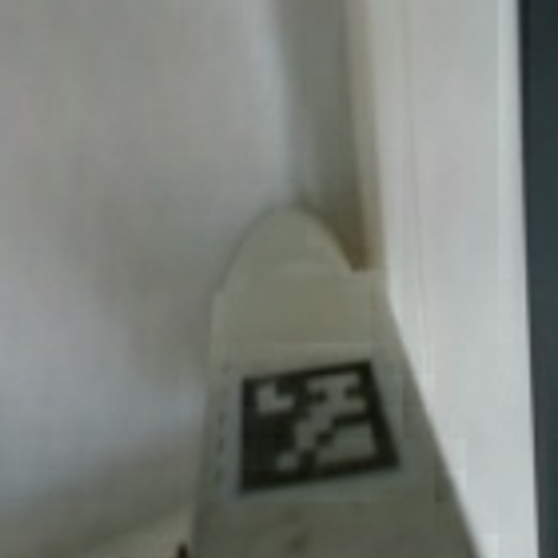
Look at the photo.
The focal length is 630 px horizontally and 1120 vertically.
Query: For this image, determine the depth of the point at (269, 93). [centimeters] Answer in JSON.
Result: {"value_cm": 13.5}
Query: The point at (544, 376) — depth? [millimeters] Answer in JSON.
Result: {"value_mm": 157}
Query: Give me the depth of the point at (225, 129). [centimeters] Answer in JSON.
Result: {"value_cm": 13.6}
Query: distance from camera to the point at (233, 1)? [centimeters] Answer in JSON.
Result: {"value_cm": 13.1}
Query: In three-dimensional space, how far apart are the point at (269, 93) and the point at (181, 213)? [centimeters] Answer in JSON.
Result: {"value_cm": 2.4}
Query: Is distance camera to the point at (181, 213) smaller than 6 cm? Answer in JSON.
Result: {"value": false}
